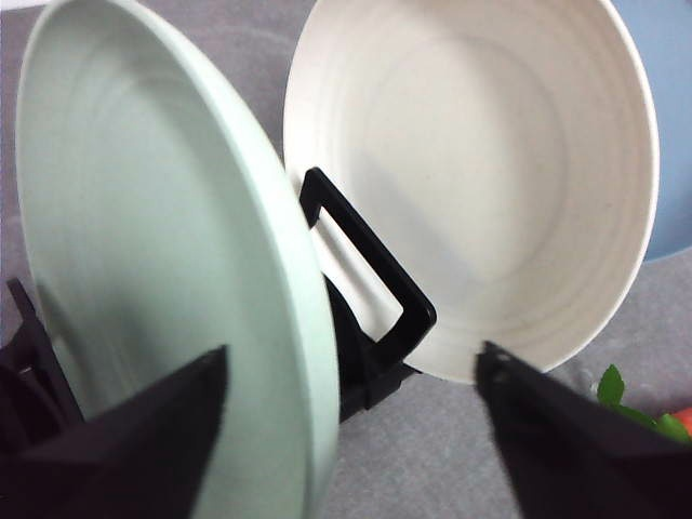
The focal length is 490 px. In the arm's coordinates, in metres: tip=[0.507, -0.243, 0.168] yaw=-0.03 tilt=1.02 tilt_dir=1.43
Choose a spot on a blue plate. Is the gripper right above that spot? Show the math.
Blue plate: at (660, 26)
Where the gripper would land: (304, 493)
Offset right in the picture ≈ 0.188 m
Offset up in the picture ≈ 0.232 m
Picture right, in the arm's axes = (cos(yaw), sin(yaw)) = (cos(-0.03), sin(-0.03)) = (1.000, -0.030)
Picture up, in the arm's axes = (-sin(yaw), cos(yaw)) = (0.030, 1.000)
Move = offset right × picture right + offset up × picture up = 0.188 × (1.000, -0.030) + 0.232 × (0.030, 1.000) = (0.195, 0.226) m
Goal = tip + move = (0.507, -0.243) + (0.195, 0.226) = (0.702, -0.017) m
Length of the move = √(0.195² + 0.226²) = 0.298 m
Lined up (within 0.02 m)? 0.298 ≥ 0.02, so no
